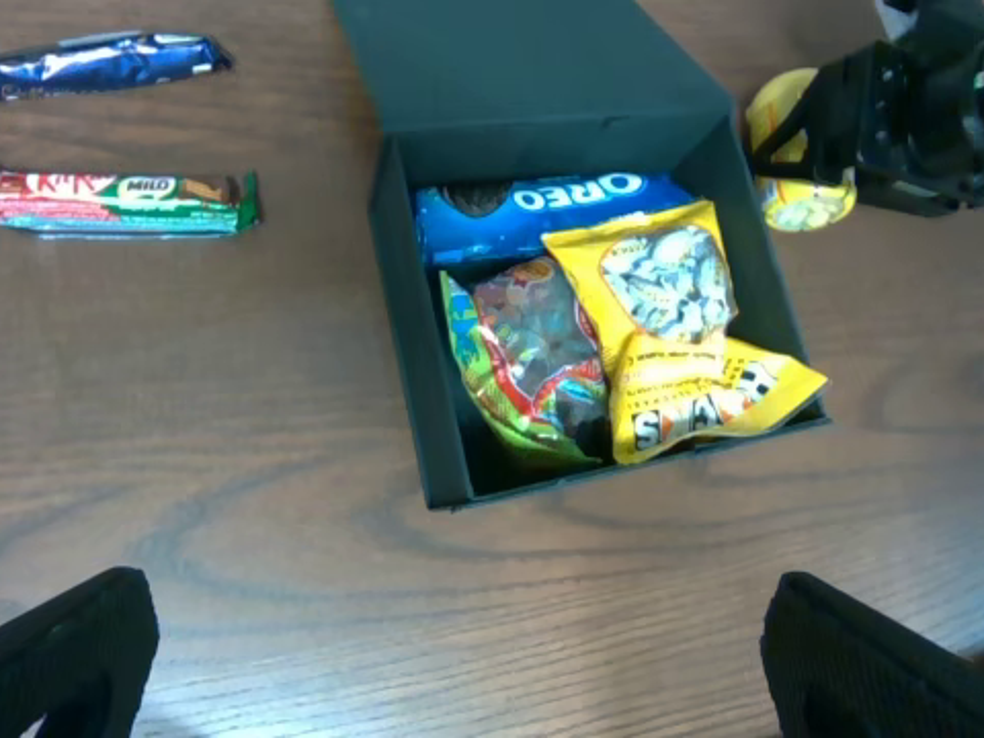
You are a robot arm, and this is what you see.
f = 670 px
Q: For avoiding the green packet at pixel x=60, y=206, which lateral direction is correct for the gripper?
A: right
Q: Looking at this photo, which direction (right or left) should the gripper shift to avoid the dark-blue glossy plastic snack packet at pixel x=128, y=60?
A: right
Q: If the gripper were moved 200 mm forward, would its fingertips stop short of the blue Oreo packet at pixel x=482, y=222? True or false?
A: True.
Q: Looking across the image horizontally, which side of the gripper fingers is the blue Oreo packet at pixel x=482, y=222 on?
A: right
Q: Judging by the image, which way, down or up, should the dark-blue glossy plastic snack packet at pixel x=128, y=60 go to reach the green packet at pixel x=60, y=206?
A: down
